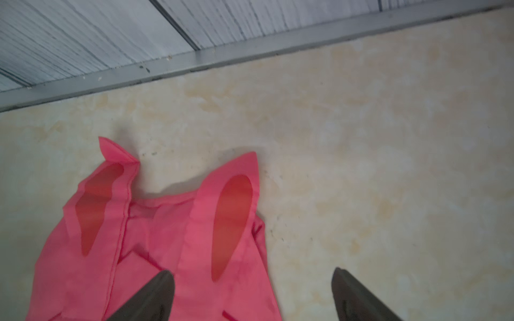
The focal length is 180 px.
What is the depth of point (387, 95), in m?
0.196
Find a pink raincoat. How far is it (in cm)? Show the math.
Pixel: (118, 239)
Edge pixels: (54, 229), (264, 229)
Span in the image = 264 - 54 = 210 px
Real span ≈ 22.2 cm
Depth = focal length × real span / span in the image = 180 × 22.2 / 210 = 19.0 cm
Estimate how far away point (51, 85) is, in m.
0.230
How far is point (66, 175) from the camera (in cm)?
21.3
